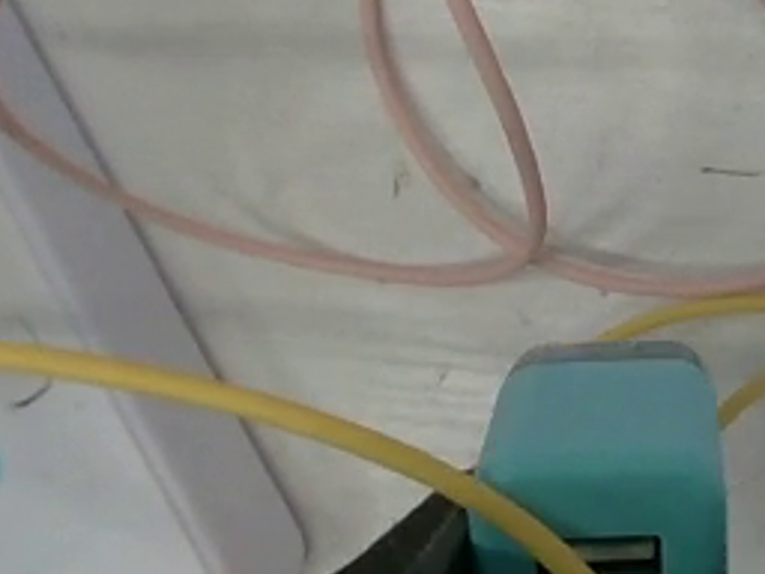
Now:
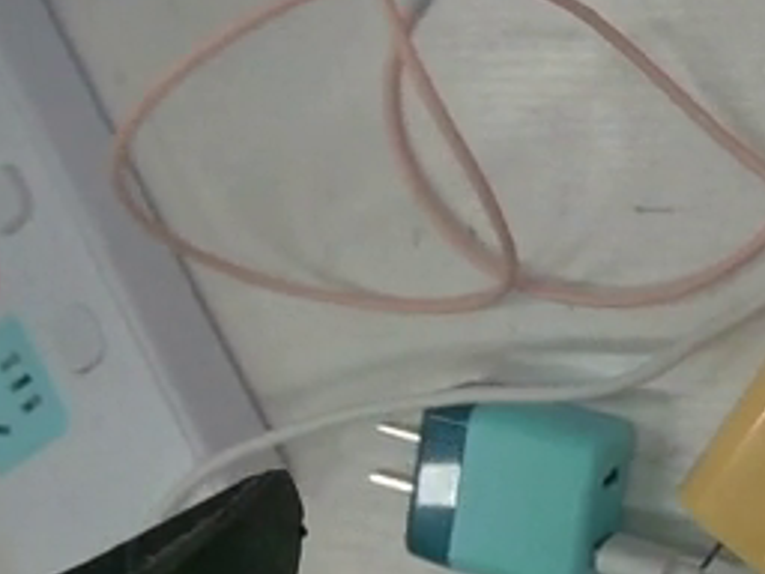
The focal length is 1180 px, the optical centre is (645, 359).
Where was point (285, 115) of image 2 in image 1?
[219, 2]
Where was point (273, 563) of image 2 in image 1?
on the gripper
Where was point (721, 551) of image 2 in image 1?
out of view
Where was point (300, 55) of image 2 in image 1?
out of view
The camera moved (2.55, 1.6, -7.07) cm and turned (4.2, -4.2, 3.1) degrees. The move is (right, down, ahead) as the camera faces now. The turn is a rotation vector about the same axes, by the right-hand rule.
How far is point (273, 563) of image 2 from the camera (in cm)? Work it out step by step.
Match in image 1: it moves with the camera, so can't triangulate
Estimated depth ≈ 13.9 cm
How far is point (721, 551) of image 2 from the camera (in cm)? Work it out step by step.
Match in image 1: out of view, so can't triangulate
Estimated depth ≈ 27.6 cm
